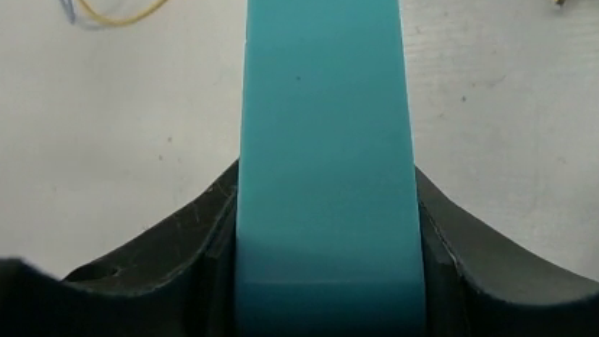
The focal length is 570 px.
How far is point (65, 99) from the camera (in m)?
0.437
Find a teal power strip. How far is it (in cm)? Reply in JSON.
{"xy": [327, 217], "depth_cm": 10.0}
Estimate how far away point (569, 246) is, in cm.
24.8
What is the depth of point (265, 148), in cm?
10.5
